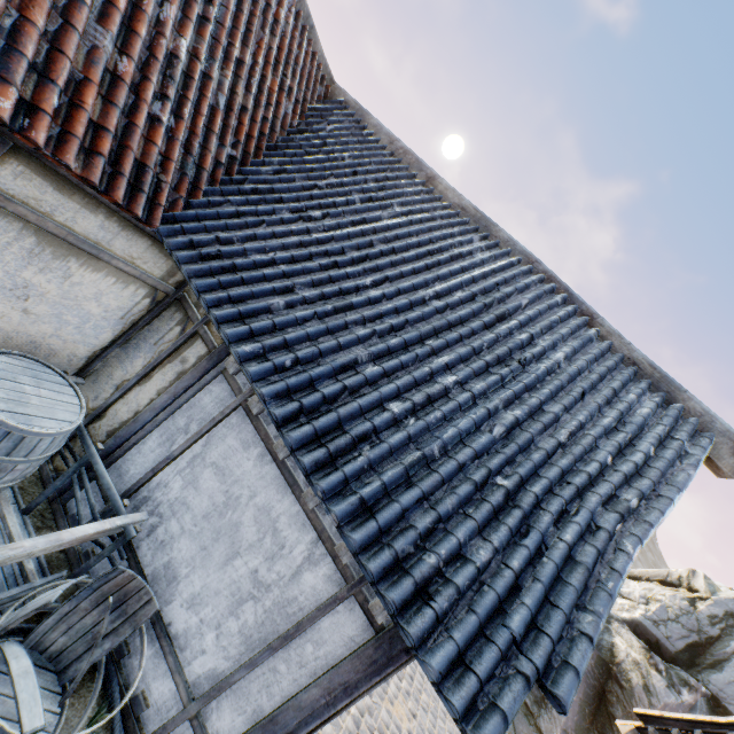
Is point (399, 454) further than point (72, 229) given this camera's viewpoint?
No

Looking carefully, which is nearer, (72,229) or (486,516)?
(486,516)

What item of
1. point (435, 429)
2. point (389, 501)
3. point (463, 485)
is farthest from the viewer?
point (435, 429)

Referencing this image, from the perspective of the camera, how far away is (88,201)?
290 centimetres

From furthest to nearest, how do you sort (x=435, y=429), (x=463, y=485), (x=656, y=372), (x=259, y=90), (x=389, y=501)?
1. (x=259, y=90)
2. (x=656, y=372)
3. (x=435, y=429)
4. (x=463, y=485)
5. (x=389, y=501)

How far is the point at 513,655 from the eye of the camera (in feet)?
6.99

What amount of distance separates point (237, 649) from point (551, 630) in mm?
2556

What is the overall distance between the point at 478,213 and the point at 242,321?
3.74 m

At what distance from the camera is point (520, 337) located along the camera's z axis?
12.6 feet

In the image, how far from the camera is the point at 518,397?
3.39 m

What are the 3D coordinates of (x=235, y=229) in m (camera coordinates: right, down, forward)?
(-1.28, -1.33, 3.57)

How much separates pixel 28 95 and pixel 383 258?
2933 millimetres

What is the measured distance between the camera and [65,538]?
278 centimetres

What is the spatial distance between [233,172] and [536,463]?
4.24 metres

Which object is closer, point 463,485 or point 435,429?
point 463,485

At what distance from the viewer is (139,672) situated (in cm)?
279

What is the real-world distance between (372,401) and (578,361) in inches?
97.9

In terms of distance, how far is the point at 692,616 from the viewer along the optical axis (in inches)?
388

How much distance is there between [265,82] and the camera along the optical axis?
14.8 ft

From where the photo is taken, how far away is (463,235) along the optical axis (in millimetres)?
4816

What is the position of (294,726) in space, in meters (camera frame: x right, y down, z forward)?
(-0.58, 2.85, 2.91)

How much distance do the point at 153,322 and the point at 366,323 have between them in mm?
2583

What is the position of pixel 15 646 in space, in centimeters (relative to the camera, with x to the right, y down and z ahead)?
(-271, 215, 283)
